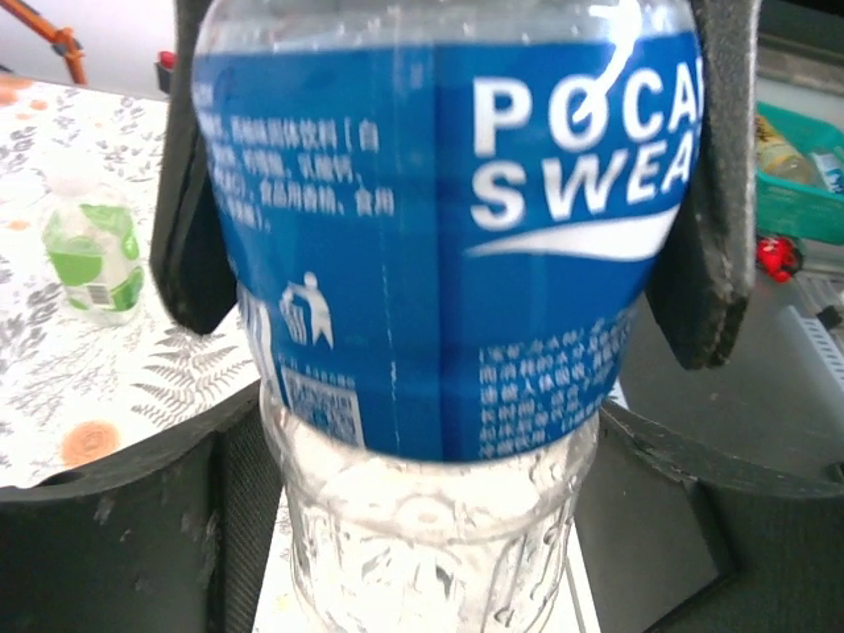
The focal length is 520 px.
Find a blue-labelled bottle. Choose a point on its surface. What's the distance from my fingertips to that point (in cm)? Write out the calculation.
Where the fingertips would meet: at (421, 382), depth ≈ 14.9 cm
Blue-labelled bottle: at (450, 177), depth ≈ 5.2 cm
Forward = object depth - fingertip depth = 5.2 - 14.9 = -9.7 cm
Right of the fingertips ≈ 0.2 cm
Down from the fingertips ≈ -3.3 cm
Straight-line distance = √(forward² + right² + down²) = √((-9.7)² + 0.2² + (-3.3)²) = 10.2 cm
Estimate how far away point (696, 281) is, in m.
0.061
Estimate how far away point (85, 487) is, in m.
0.069
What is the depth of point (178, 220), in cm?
7.1
